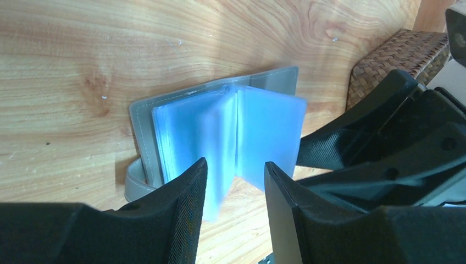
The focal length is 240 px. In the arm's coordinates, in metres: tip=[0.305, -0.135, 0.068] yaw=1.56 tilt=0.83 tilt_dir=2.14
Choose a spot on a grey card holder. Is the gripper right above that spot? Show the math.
Grey card holder: pixel (277, 80)
Spot straight below the gripper: (198, 140)
Error right in the picture: about 0.101 m
Error up in the picture: about 0.028 m
Picture right, in the arm's axes = (cos(yaw), sin(yaw)) = (cos(1.56), sin(1.56)) = (0.011, 1.000)
Picture up, in the arm's axes = (-sin(yaw), cos(yaw)) = (-1.000, 0.011)
Move = error right * picture right + error up * picture up = 0.101 * (0.011, 1.000) + 0.028 * (-1.000, 0.011) = (-0.027, 0.101) m
Goal = tip + move = (0.305, -0.135) + (-0.027, 0.101) = (0.278, -0.034) m
Distance to move = sqrt((-0.027)^2 + 0.101^2) = 0.105 m
Lined up (within 0.02 m)? 0.105 >= 0.02, so no
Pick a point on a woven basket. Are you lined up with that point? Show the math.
Woven basket: pixel (415, 52)
Spot straight below the gripper: (198, 140)
Error right in the picture: about 0.346 m
Error up in the picture: about 0.043 m
Picture right, in the arm's axes = (cos(yaw), sin(yaw)) = (cos(1.56), sin(1.56)) = (0.011, 1.000)
Picture up, in the arm's axes = (-sin(yaw), cos(yaw)) = (-1.000, 0.011)
Move = error right * picture right + error up * picture up = 0.346 * (0.011, 1.000) + 0.043 * (-1.000, 0.011) = (-0.039, 0.346) m
Goal = tip + move = (0.305, -0.135) + (-0.039, 0.346) = (0.266, 0.211) m
Distance to move = sqrt((-0.039)^2 + 0.346^2) = 0.348 m
Lined up (within 0.02 m)? 0.348 >= 0.02, so no
